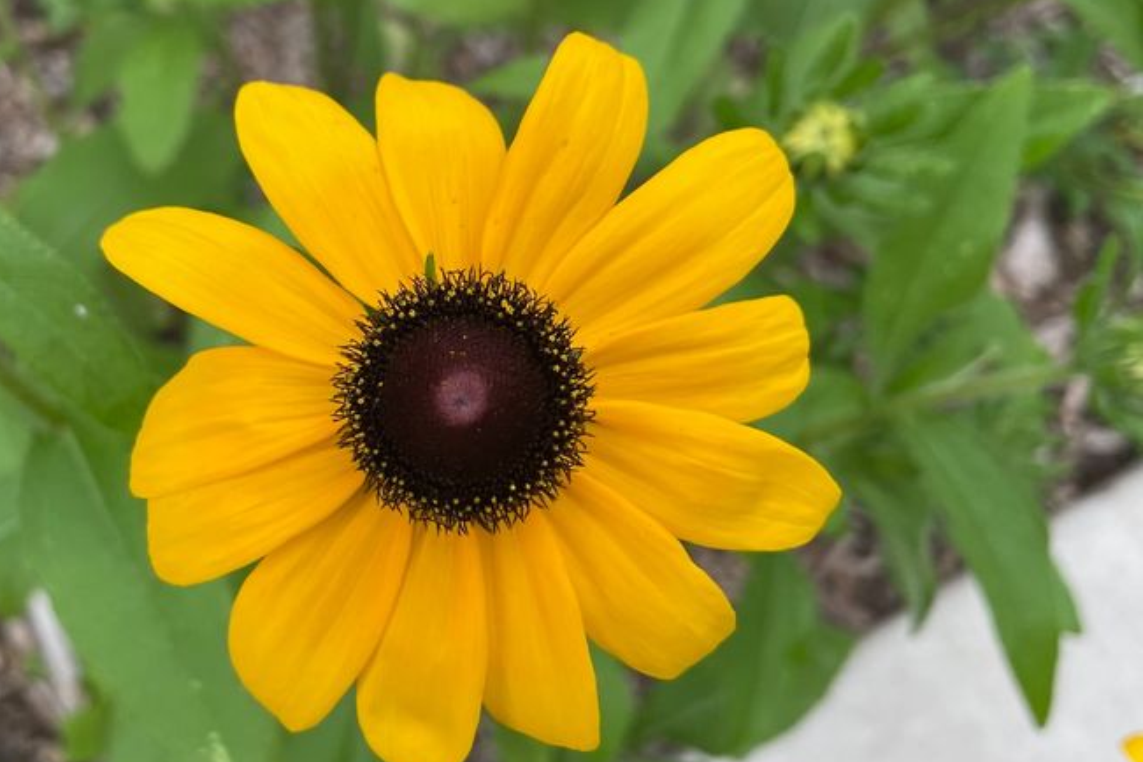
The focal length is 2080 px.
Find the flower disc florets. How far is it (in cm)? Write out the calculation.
Pixel: (464, 401)
Opposite edges: (418, 278), (510, 524)
Size in pixels = √((510 - 418)² + (524 - 278)²) = 263 px
Actual size ≈ 2.3 cm
Depth = focal length × actual size / size in pixels = 2080 × 2.3 / 263 = 18.2 cm
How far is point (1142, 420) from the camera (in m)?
0.202
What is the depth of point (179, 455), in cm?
17.0
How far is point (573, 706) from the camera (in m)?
0.172
